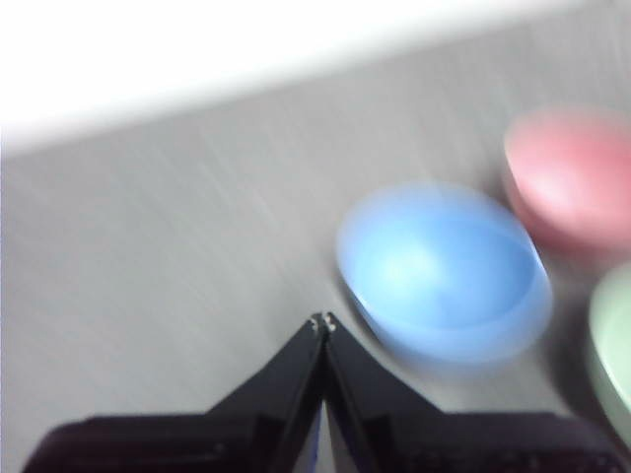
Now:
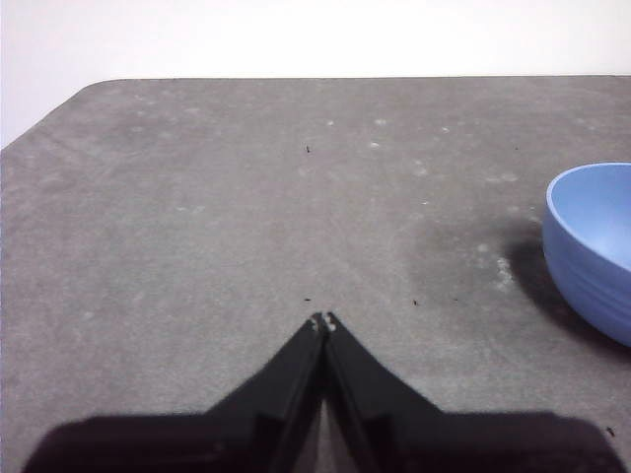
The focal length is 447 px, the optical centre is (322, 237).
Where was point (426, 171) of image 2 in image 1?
[268, 209]
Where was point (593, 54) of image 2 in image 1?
[396, 25]
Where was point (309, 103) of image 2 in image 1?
[148, 146]
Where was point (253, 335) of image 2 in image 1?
hidden
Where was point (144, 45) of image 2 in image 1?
out of view
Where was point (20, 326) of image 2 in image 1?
out of view
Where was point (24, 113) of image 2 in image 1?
out of view
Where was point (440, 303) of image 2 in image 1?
hidden
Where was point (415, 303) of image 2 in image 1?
hidden
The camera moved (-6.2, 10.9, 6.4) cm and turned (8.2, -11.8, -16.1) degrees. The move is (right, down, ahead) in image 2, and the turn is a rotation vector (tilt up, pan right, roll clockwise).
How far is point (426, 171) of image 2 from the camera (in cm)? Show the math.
In image 1: (268, 209)
Lens distortion: small
With the camera's turn undone = (268, 209) rotated by (-8.2, 11.8, 16.1) degrees = (360, 272)
Parallax in y = 272 - 171 = 101 px
Pixels from centre = 272 - 237 = 35 px
Depth = (focal length × move down - pixels from centre × move ahead) / parallax = (447 × 10.9 - 35 × 6.4) / 101 = (4872.3 - 224) / 101 = 4648.3 / 101 = 46.0 cm
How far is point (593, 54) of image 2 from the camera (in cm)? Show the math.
In image 1: (396, 25)
Lens distortion: small
With the camera's turn undone = (396, 25) rotated by (-8.2, 11.8, 16.1) degrees = (537, 128)
Parallax in y = 128 - 54 = 74 px
Pixels from centre = 128 - 237 = -109 px
Depth = (focal length × move down - pixels from centre × move ahead) / parallax = (447 × 10.9 - (-109) × 6.4) / 74 = (4872.3 - (-697.6)) / 74 = 5569.9 / 74 = 75.3 cm
